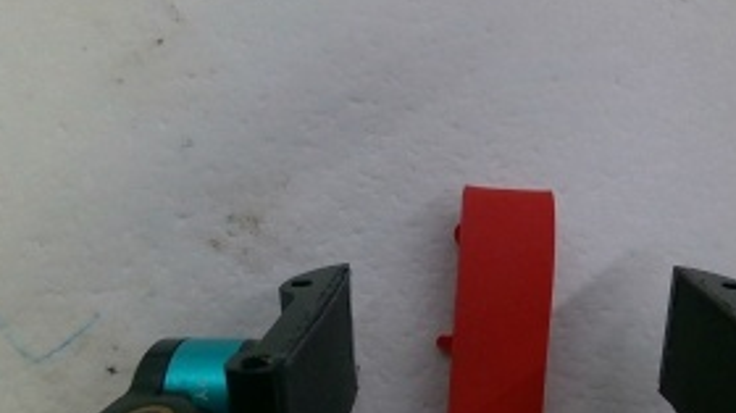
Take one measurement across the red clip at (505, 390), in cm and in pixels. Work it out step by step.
Real size ≈ 1.6 cm
Endpoints: (449, 390), (541, 391)
Apparent size = √((541 - 449)² + (391 - 390)²) = 92 px
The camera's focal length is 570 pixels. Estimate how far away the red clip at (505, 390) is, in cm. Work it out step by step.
Depth = focal length · real size / apparent size = 570 · 1.6 / 92 = 9.9 cm
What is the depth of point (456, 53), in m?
0.11
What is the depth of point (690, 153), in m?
0.12
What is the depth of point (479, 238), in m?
0.10
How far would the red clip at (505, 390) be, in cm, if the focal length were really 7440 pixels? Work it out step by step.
Depth = focal length · real size / apparent size = 7440 · 1.6 / 92 = 129.4 cm
